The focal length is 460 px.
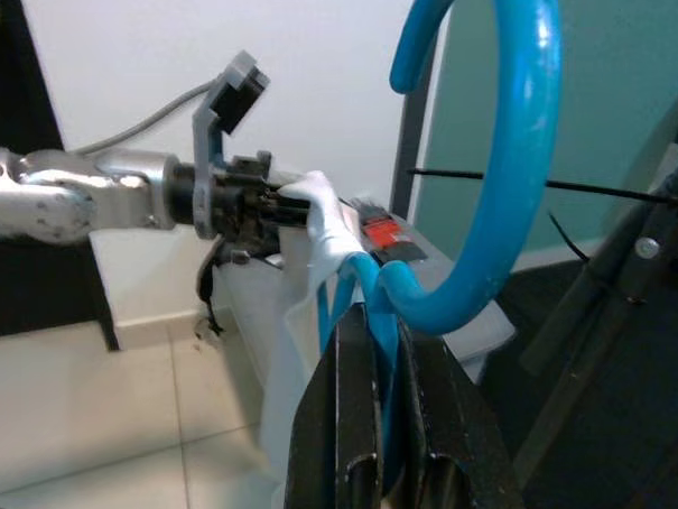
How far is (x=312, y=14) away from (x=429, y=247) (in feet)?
1.78

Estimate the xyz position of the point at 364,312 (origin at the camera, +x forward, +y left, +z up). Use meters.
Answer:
(0.090, -0.005, -0.011)

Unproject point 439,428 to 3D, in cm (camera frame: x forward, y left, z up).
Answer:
(6.7, -1.5, -2.6)

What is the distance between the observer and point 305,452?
6.7 cm

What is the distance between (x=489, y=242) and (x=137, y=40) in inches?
37.17

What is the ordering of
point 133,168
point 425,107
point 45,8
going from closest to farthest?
point 133,168, point 45,8, point 425,107

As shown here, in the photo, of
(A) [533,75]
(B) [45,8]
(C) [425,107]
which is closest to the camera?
(A) [533,75]

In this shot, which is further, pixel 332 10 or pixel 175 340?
pixel 175 340

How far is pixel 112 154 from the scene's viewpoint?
333mm

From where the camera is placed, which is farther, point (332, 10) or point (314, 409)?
point (332, 10)

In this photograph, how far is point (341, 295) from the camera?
129 millimetres

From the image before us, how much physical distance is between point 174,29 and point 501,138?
92.8 cm

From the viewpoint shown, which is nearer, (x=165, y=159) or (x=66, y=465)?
(x=165, y=159)

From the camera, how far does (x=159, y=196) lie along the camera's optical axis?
13.05 inches

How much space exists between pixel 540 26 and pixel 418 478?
66mm

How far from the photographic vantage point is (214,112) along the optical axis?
1.083 ft

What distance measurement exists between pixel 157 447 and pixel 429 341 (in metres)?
1.05

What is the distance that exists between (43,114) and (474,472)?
3.310 ft

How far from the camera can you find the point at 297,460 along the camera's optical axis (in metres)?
0.07

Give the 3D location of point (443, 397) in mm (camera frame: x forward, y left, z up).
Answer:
(72, -17, -23)

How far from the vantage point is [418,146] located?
107.8cm

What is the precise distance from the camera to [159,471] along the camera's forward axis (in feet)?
3.05

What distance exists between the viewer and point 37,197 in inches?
12.09
